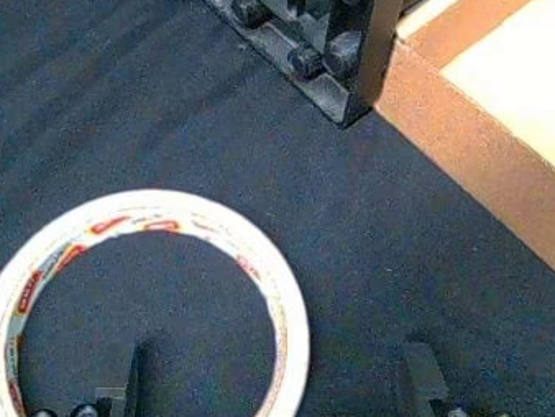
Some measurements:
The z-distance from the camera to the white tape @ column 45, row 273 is 19.0 centimetres.
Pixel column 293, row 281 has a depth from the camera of 18.8 centimetres.
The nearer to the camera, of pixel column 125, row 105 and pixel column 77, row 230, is pixel column 77, row 230.
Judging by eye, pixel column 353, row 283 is 19.7 centimetres from the camera.
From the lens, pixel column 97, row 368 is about 18.2 centimetres away.
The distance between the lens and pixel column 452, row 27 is 21.5 centimetres.
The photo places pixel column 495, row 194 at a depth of 20.4 centimetres.
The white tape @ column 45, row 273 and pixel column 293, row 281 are 7.3 centimetres apart.
